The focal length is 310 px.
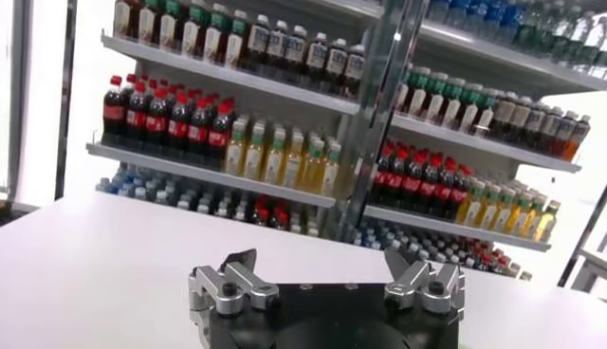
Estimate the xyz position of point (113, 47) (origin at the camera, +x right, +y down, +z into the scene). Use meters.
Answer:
(-0.624, -0.431, 1.016)

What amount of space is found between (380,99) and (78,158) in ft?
5.111

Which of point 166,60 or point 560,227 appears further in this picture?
point 560,227

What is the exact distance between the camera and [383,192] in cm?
124.1

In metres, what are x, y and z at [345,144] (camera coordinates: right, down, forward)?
(0.161, -0.134, 1.207)

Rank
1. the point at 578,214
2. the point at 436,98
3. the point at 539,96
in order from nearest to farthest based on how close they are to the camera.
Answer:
1. the point at 436,98
2. the point at 539,96
3. the point at 578,214

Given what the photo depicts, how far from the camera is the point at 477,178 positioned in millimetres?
1360

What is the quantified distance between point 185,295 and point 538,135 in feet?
4.798

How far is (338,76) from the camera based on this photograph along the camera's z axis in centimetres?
114.9

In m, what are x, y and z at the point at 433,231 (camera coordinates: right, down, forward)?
(0.646, 0.259, 1.548)

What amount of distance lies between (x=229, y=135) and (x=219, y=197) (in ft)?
1.046

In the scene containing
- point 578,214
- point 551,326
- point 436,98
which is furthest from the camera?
point 578,214

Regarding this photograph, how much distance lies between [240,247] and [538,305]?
0.600m

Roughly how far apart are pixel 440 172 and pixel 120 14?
127.4cm

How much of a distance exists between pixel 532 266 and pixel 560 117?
119.1 cm

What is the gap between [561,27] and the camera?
1202mm

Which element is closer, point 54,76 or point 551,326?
point 551,326

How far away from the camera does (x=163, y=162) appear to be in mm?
1092

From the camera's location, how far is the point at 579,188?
186.6 centimetres

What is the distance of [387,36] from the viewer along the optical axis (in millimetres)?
1028

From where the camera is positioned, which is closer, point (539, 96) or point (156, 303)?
point (156, 303)

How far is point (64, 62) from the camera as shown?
0.915 metres

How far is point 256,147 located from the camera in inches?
44.78
